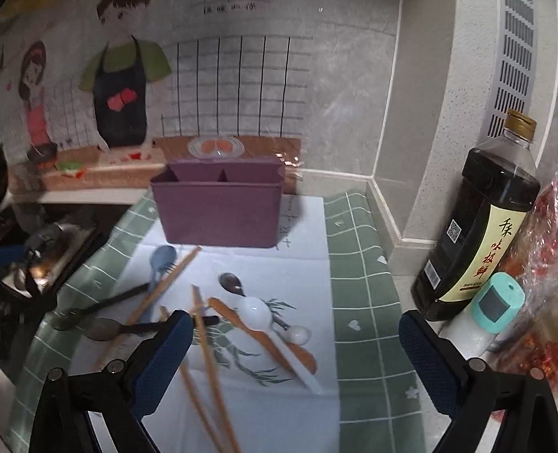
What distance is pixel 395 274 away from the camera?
0.329 m

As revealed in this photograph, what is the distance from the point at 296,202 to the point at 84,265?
39.6 cm

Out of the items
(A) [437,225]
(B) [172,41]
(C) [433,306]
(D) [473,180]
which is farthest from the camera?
(B) [172,41]

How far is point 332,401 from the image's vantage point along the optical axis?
0.188 metres

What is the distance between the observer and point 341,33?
0.321m

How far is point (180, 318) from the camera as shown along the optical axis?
95mm

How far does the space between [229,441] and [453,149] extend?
0.382 metres

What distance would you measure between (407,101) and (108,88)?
581 millimetres

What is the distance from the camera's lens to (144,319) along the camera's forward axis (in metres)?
0.258

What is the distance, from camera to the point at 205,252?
0.357m

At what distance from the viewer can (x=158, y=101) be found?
41.6 cm

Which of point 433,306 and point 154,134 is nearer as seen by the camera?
point 433,306

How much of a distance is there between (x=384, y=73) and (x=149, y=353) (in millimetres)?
478

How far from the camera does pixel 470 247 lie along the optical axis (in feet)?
0.646

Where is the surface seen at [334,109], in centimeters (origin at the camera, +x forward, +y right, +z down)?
(40.5, 9.5, -21.0)

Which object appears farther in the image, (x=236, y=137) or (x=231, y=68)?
(x=236, y=137)

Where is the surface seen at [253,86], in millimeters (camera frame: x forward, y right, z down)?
(394, -48, -248)

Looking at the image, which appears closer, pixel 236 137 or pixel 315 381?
pixel 315 381

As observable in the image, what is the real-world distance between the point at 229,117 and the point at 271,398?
442 mm

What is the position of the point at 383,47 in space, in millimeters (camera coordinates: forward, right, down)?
(322, 172, -314)

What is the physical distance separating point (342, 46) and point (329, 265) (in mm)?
363

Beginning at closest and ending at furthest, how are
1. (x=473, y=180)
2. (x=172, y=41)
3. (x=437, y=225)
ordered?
(x=473, y=180) < (x=437, y=225) < (x=172, y=41)

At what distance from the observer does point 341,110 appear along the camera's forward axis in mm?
405
